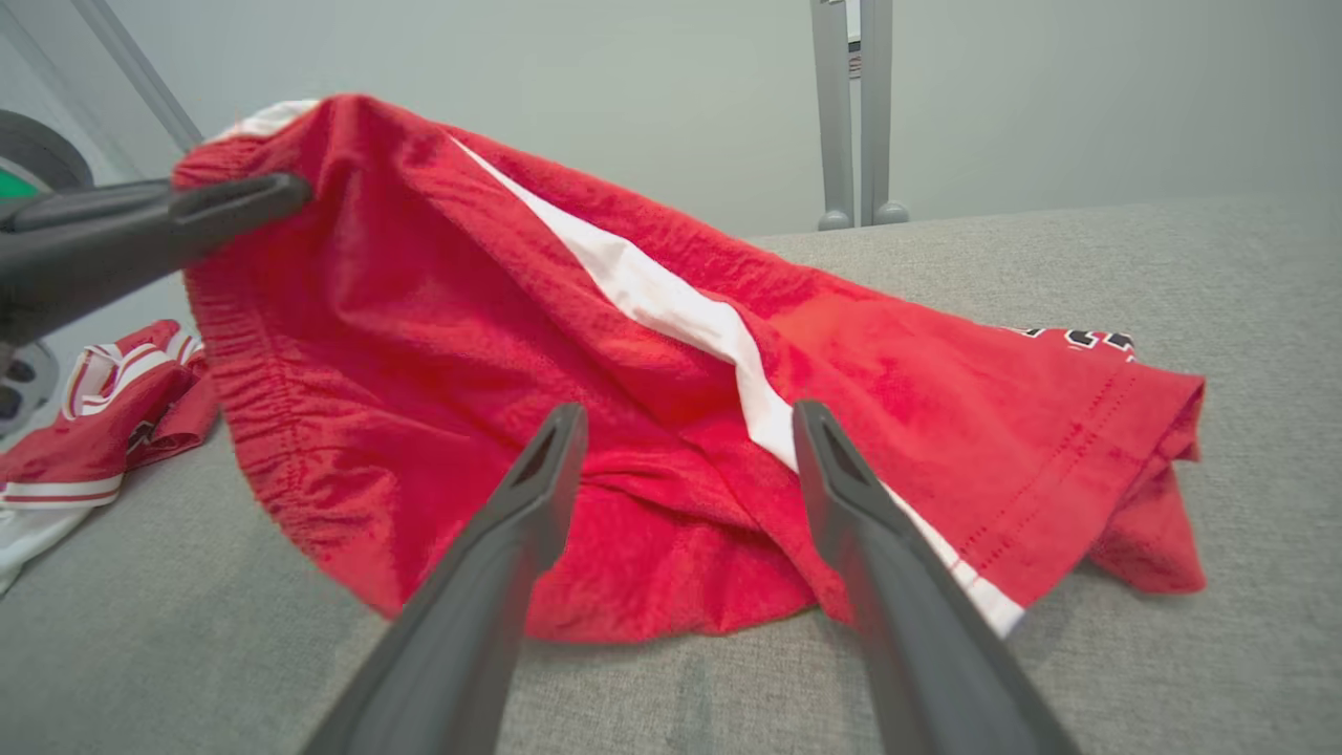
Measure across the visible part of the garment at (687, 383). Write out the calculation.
Actual size ≈ 15.8 cm
Endpoints: (605, 643), (733, 238)
Size in the image = √((733 − 605)² + (643 − 238)²) = 425 px
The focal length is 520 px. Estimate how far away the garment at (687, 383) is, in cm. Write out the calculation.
Depth = focal length × actual size ÷ size in the image = 520 × 15.8 ÷ 425 = 19.3 cm
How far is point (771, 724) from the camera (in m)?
0.147
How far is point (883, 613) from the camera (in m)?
0.068
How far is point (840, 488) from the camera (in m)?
0.084
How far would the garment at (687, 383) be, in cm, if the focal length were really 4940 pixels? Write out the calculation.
Depth = focal length × actual size ÷ size in the image = 4940 × 15.8 ÷ 425 = 183.7 cm
